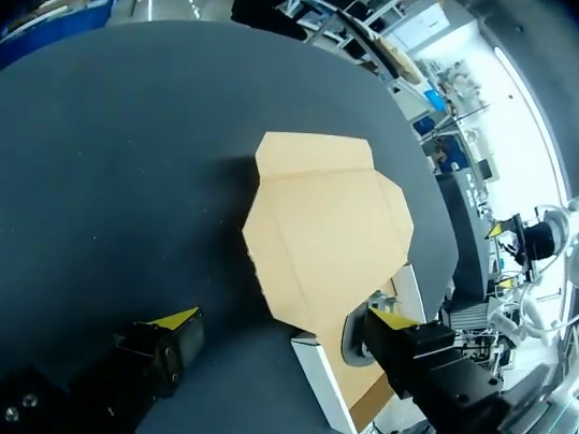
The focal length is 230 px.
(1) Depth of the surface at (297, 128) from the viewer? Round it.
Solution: 29cm
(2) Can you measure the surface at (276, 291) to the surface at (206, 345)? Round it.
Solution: 7cm
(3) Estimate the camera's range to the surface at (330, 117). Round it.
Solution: 35cm
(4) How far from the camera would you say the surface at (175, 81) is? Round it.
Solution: 21cm
